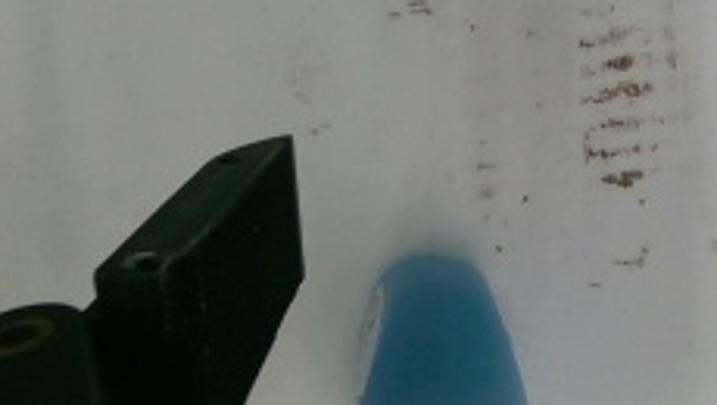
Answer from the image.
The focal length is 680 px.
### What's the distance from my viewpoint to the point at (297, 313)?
The camera's distance to the point at (297, 313) comes out to 10.6 inches.

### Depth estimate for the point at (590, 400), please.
Looking through the camera, the point at (590, 400) is about 10.5 inches away.

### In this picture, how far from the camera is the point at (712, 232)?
The depth at the point at (712, 232) is 10.0 inches.

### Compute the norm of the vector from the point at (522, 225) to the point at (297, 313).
Between the point at (522, 225) and the point at (297, 313), the distance is 3.6 inches.

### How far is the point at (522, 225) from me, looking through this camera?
The depth of the point at (522, 225) is 10.1 inches.

